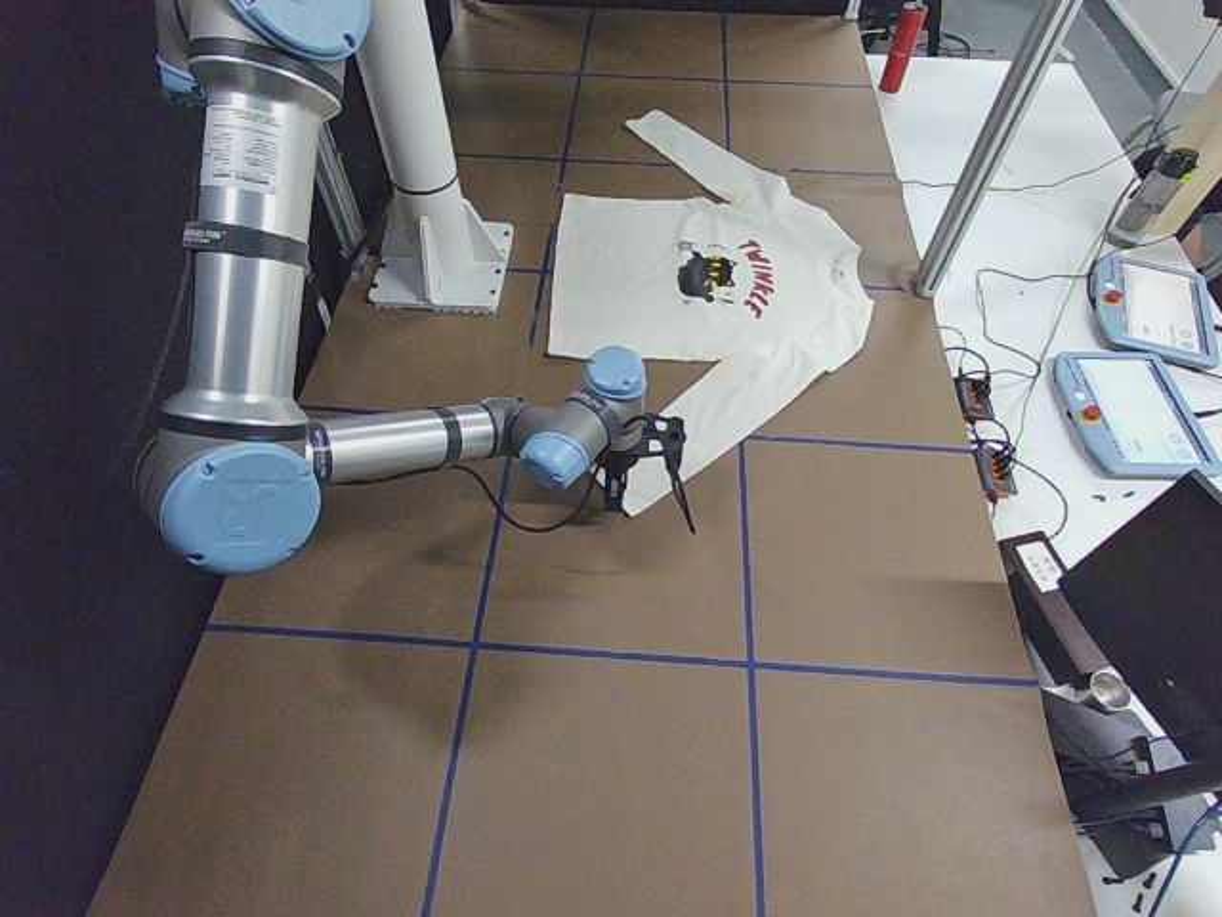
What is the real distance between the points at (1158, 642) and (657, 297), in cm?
97.5
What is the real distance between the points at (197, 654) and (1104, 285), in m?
1.891
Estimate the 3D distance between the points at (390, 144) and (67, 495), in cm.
73.7
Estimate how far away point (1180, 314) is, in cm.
153.4
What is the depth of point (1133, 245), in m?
1.691
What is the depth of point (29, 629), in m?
0.768
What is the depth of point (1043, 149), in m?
1.924
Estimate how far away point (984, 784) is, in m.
0.915
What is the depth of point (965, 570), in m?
1.088
